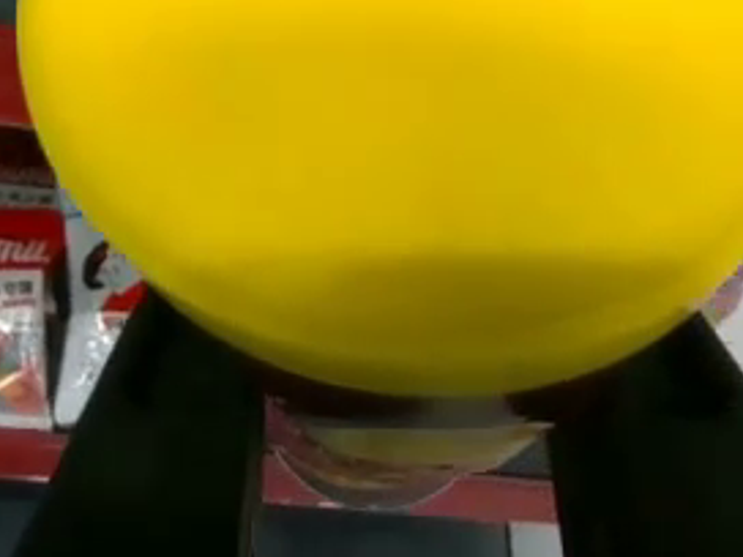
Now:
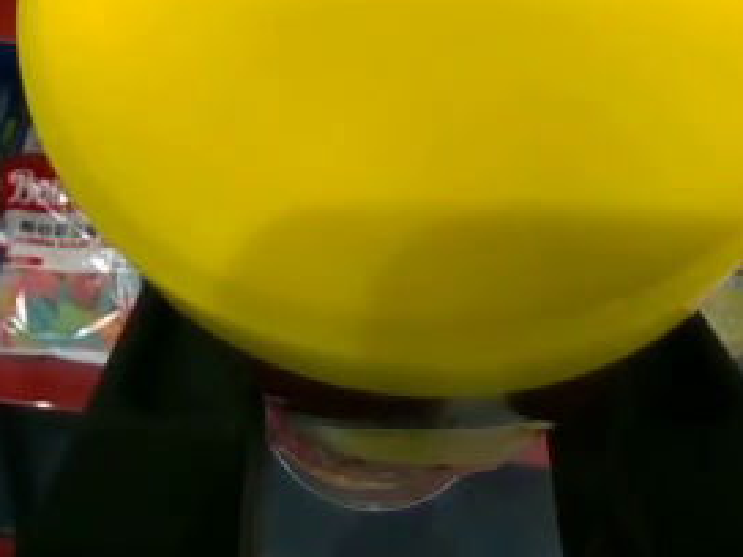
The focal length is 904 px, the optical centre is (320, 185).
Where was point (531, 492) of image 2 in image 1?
[434, 545]
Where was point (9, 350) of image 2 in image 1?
out of view
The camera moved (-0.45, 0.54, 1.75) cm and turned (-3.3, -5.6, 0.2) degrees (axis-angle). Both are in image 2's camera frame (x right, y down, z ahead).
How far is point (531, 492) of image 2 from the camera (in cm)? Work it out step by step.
In image 1: (434, 545)
Lens distortion: small
With the camera's turn undone = (434, 545) rotated by (3.3, 5.6, -0.2) degrees = (523, 491)
Disparity in x = 523 - 531 = -8 px, too small to triangulate
Estimated depth ≈ 101.5 cm
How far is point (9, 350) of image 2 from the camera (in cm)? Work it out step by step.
In image 1: out of view, so can't triangulate
Estimated depth ≈ 67.4 cm
